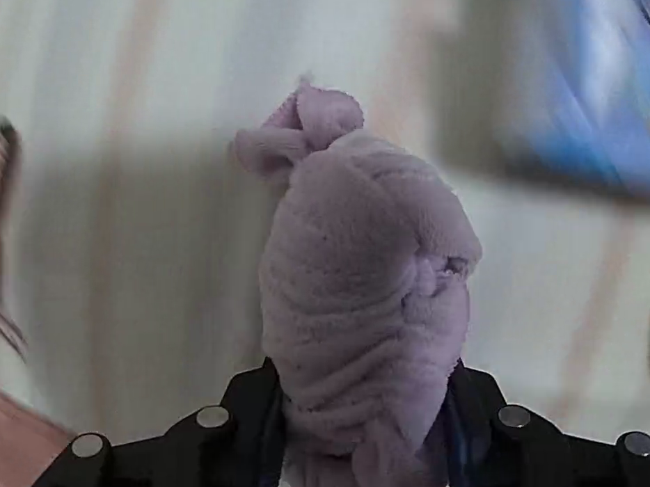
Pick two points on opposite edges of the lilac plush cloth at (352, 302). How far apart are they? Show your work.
Physical size ≈ 4.3 cm
Edge pixels: (262, 316), (466, 286)
Size in the image = √((466 - 262)² + (316 - 286)²) = 206 px
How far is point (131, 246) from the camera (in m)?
0.152
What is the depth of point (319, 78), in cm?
14.0
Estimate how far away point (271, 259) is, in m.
0.086
